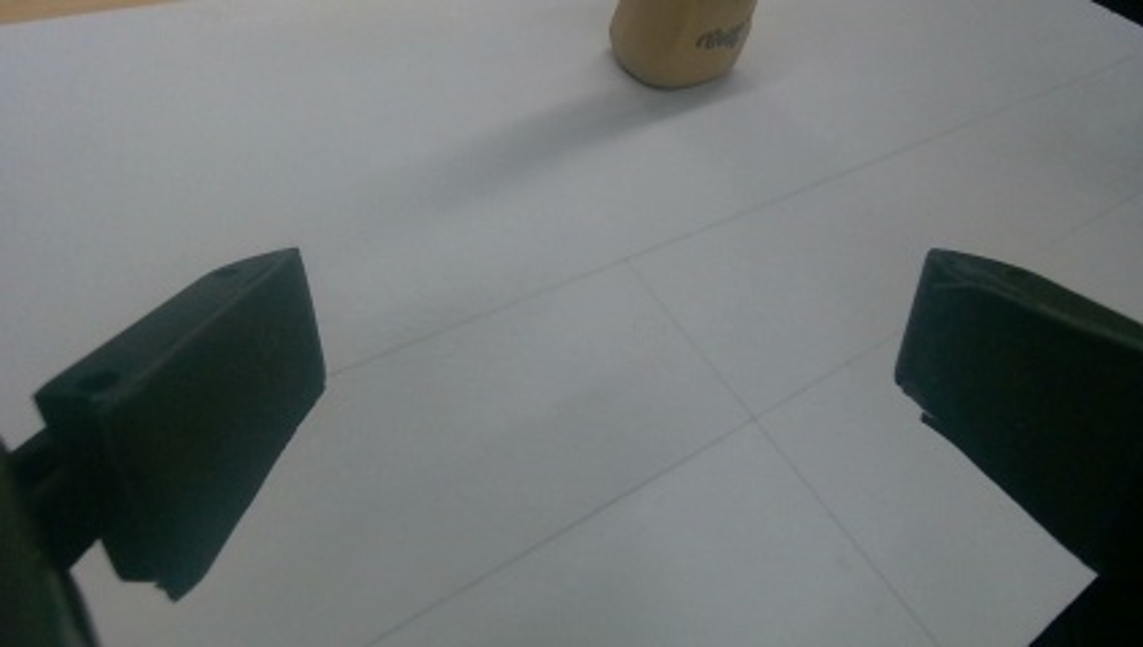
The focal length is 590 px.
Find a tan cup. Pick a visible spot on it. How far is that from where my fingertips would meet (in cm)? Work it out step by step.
Where the fingertips would meet: at (597, 298), depth ≈ 10.8 cm
Tan cup: at (677, 36), depth ≈ 33.0 cm
Ahead = object depth − fingertip depth = 33.0 − 10.8 = 22.2 cm
Right of the fingertips ≈ 5.6 cm
Down from the fingertips ≈ -15.8 cm
Straight-line distance = √(ahead² + right² + down²) = √(22.2² + 5.6² + (-15.8)²) = 27.8 cm
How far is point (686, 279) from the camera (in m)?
0.271
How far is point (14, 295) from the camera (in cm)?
22.4
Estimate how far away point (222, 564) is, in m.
0.179
